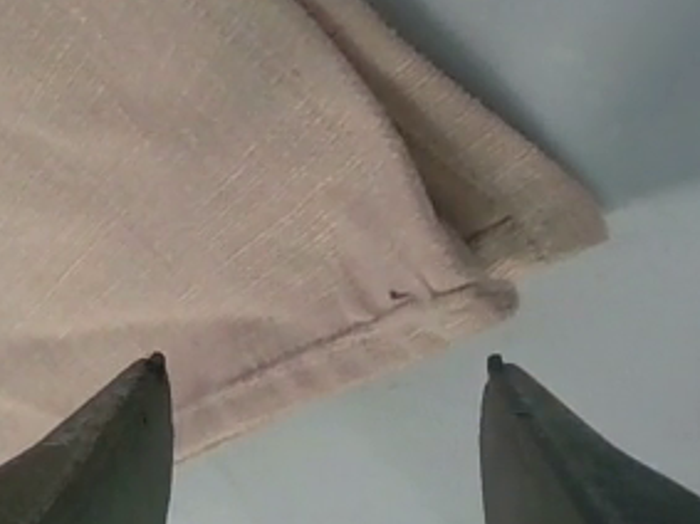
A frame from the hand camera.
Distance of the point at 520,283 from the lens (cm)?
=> Close to 17.1 centimeters.
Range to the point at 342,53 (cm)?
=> That's 15.4 centimeters.
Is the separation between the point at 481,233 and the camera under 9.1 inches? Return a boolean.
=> true
